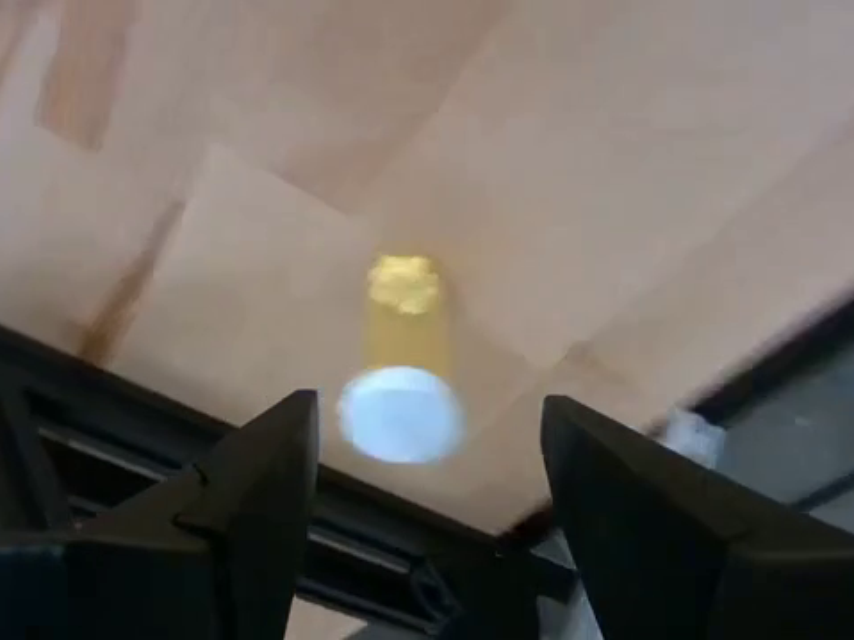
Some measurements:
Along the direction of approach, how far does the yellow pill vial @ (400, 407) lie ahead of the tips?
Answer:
1.0 in.
